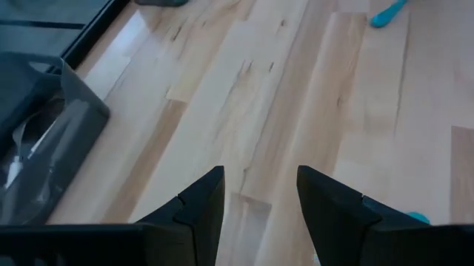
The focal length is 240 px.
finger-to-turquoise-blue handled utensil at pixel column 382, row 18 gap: 11.1 in
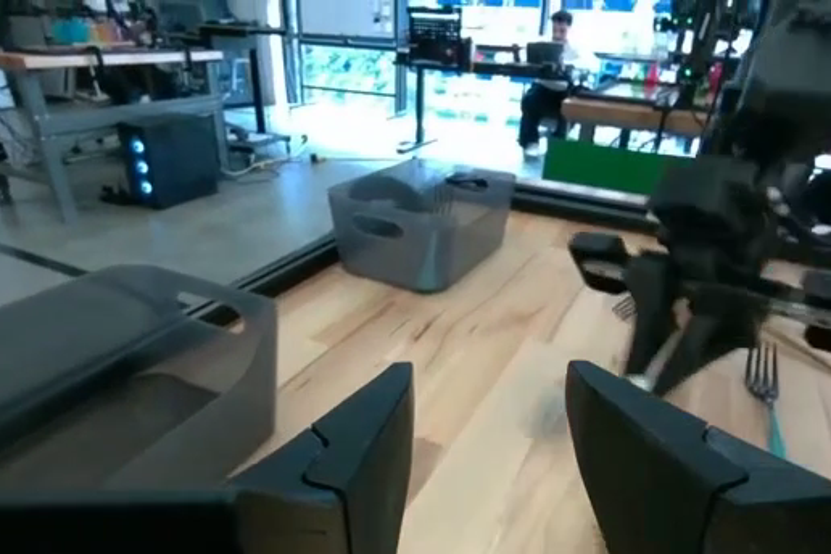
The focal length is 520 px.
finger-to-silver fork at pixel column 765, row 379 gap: 14.7 in
